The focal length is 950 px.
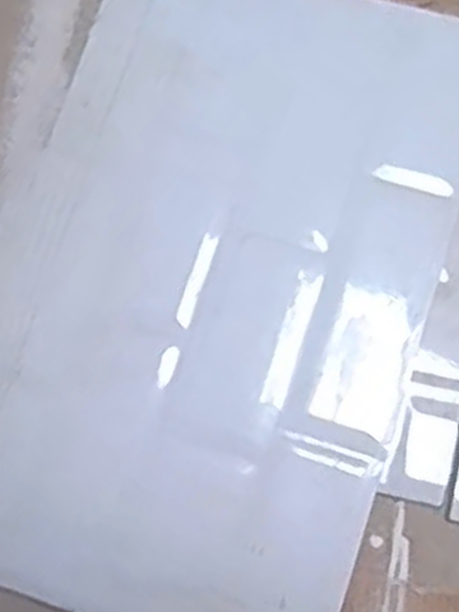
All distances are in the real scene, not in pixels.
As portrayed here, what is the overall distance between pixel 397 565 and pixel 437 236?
0.614ft

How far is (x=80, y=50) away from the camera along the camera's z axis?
60.1 centimetres

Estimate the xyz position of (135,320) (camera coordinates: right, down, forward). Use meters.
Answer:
(-0.055, 0.009, 0.551)

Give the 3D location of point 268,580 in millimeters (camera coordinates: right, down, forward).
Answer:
(21, 151, 519)

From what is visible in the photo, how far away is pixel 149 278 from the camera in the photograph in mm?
556

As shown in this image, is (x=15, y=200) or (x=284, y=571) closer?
(x=284, y=571)

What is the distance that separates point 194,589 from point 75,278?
0.191m

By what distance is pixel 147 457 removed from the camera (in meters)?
0.538

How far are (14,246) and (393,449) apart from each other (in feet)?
0.841

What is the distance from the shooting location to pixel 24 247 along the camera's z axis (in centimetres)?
57.7

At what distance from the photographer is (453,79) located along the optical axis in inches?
21.97

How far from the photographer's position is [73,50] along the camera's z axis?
0.604 meters

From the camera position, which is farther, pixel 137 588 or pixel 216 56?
pixel 216 56

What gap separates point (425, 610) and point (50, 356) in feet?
0.842

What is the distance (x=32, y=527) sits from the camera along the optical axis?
1.759 feet

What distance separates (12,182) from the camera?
592mm

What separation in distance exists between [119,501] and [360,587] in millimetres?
143

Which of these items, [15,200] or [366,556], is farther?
[15,200]

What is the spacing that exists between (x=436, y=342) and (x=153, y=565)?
202mm

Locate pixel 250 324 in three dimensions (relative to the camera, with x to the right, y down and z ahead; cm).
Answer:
(1.2, 1.1, 54.5)

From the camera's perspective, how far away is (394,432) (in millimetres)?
527
